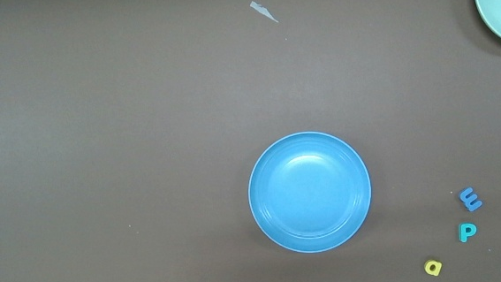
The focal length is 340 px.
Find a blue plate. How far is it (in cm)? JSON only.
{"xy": [309, 181], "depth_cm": 57.0}
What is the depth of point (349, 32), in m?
0.551
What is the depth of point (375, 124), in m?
0.564
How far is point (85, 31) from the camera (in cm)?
57.1
